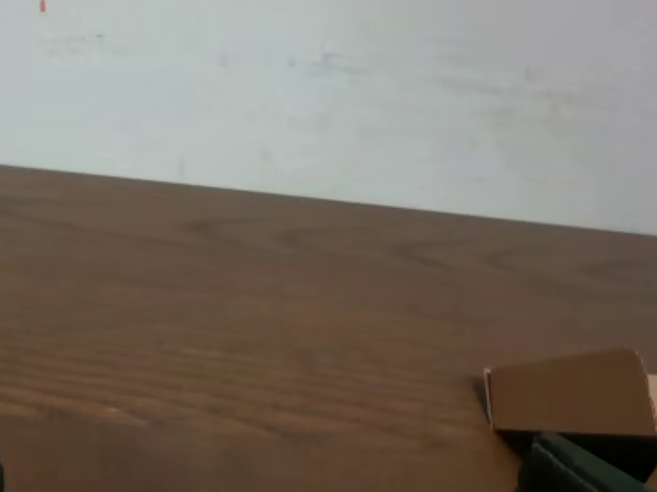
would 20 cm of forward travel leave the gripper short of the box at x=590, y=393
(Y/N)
N.
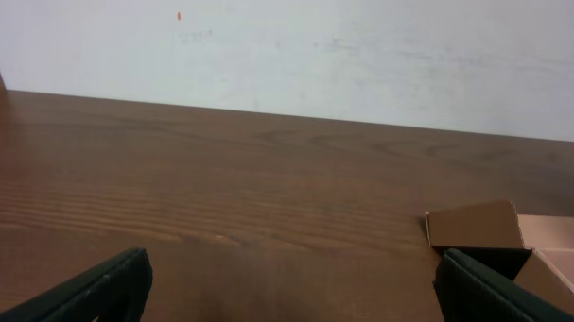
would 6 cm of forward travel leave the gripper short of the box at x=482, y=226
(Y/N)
Y.
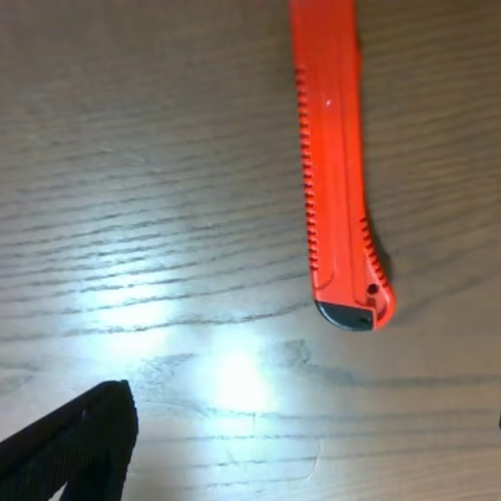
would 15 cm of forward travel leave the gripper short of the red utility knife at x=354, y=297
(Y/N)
N.
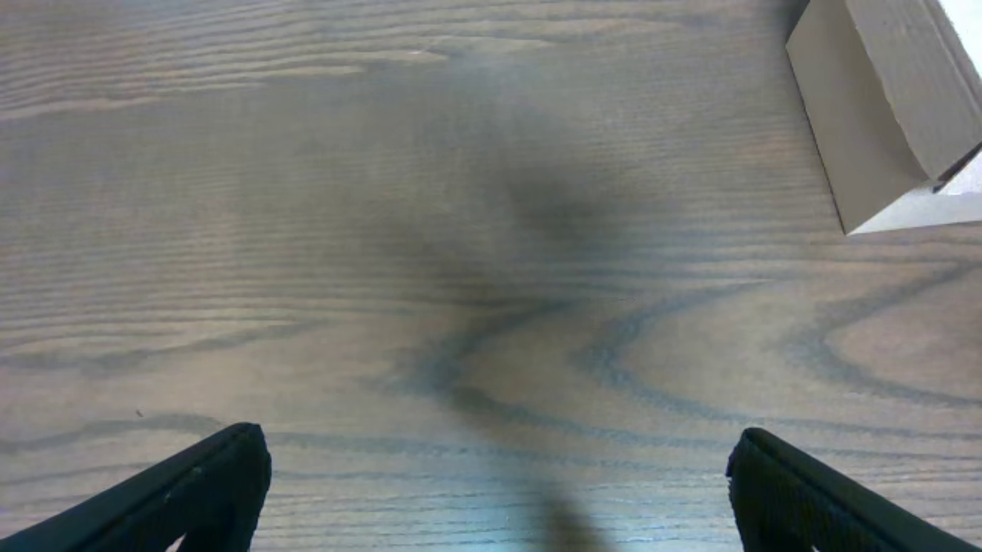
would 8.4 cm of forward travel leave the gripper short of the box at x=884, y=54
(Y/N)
Y.
